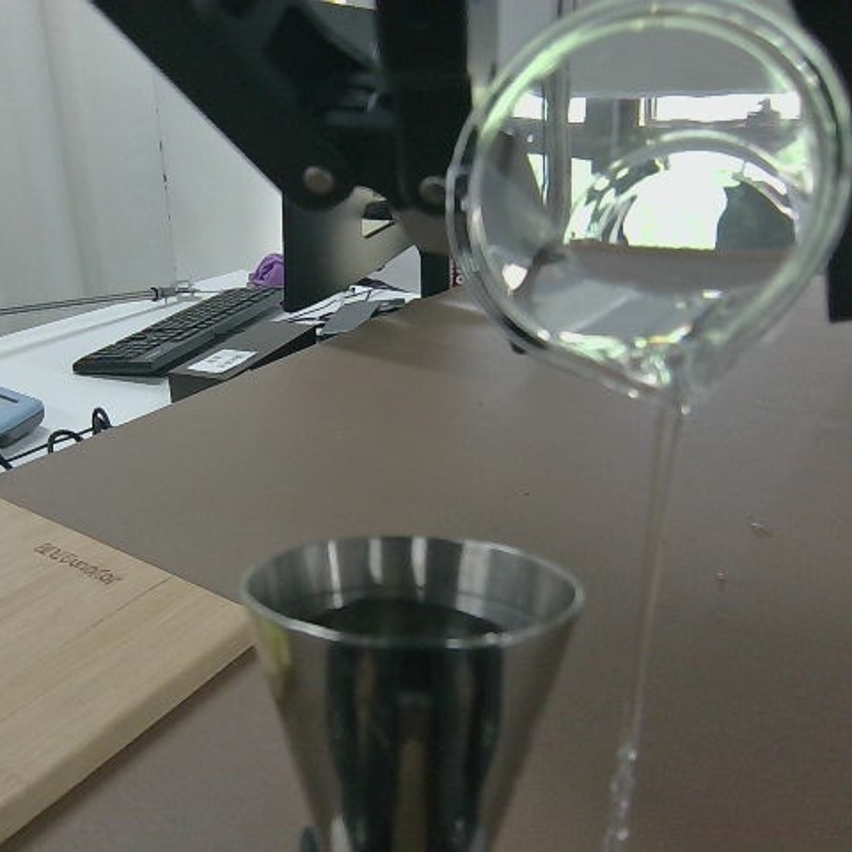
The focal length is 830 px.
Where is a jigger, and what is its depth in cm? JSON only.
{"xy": [410, 652], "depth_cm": 9.5}
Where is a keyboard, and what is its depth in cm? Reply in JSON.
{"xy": [174, 338], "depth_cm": 121.0}
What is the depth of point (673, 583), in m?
0.46
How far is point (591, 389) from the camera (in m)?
0.75
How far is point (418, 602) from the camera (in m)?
0.13
